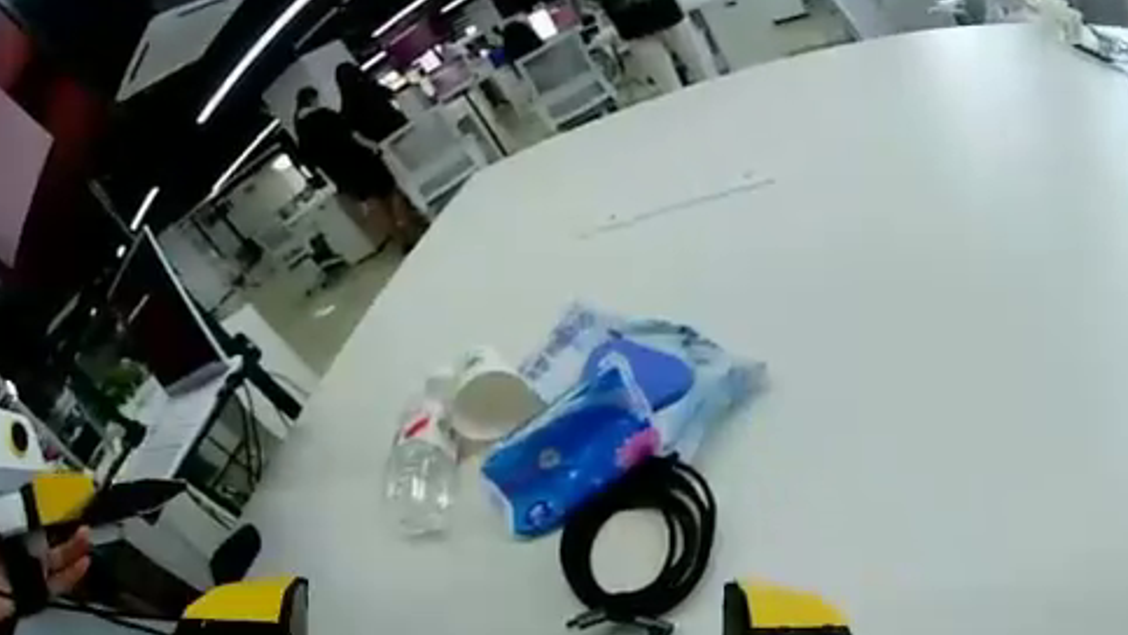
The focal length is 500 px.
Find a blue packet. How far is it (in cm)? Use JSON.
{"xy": [596, 430], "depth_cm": 36.3}
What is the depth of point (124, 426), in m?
1.27
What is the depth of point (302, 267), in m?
4.72
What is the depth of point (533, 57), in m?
2.39
